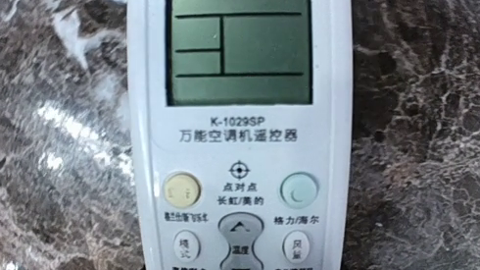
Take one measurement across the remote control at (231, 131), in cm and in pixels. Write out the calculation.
Actual size ≈ 4.7 cm
Opposite edges: (131, 131), (350, 131)
Size in the image = 350 - 131 = 219 px
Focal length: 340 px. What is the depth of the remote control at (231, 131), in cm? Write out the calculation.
Distance from the camera = focal length × actual size / size in the image = 340 × 4.7 / 219 = 7.3 cm
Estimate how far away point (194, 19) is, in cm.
6.7
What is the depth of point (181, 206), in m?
0.072
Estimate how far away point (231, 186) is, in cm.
7.1
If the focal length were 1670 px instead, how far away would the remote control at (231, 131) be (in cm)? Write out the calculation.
Distance from the camera = focal length × actual size / size in the image = 1670 × 4.7 / 219 = 35.8 cm
